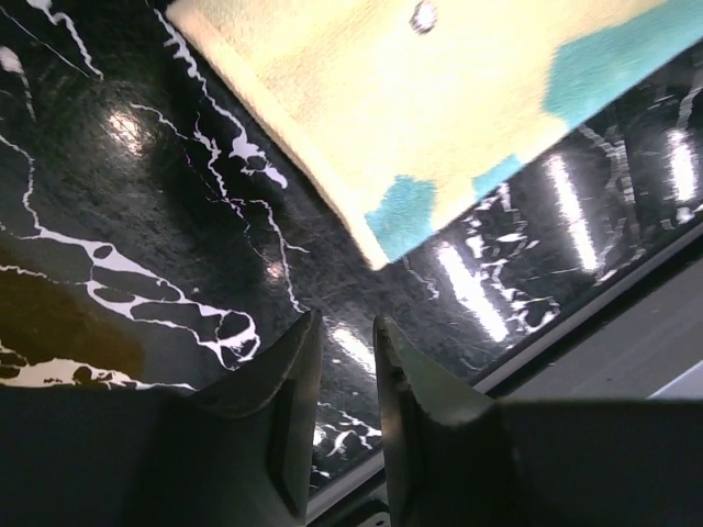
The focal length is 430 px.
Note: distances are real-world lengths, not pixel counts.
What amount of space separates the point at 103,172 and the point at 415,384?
0.13 m

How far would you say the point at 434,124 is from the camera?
0.15 metres

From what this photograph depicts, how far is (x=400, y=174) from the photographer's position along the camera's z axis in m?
0.15

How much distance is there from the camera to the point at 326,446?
0.26 metres

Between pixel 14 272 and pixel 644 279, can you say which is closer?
pixel 14 272

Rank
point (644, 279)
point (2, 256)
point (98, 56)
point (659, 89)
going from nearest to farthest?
point (98, 56) < point (2, 256) < point (659, 89) < point (644, 279)

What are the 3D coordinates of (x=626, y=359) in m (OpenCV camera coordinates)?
(0.201, 0.068, 0.312)

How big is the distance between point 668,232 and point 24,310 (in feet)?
1.10

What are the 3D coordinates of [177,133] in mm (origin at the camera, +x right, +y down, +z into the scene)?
(-61, -47, 148)

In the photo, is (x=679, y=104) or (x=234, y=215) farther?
(x=679, y=104)

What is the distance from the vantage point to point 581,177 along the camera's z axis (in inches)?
8.43

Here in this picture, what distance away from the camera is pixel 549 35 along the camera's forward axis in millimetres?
148

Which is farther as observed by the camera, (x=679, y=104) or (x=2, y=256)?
(x=679, y=104)

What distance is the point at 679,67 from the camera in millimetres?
199

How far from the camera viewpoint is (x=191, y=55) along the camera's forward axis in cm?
13.7

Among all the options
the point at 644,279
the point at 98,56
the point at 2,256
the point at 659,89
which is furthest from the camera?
the point at 644,279

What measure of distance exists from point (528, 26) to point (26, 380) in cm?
23.8

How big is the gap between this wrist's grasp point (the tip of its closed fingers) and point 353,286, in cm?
5.6

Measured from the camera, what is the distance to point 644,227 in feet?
0.82

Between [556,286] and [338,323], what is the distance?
0.13 meters

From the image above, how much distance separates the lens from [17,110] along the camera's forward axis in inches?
5.14

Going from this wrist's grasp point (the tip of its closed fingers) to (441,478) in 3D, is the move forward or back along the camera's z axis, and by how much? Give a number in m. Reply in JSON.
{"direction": "back", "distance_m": 0.091}

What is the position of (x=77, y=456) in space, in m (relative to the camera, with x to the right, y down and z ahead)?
(-0.020, 0.014, 0.031)

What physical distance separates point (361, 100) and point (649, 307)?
264mm

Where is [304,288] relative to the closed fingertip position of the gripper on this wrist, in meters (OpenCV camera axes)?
(-0.020, -0.010, 0.048)

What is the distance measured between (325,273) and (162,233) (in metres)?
0.07

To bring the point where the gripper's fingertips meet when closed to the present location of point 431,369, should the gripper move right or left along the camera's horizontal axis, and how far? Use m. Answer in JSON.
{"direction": "right", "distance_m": 0.019}
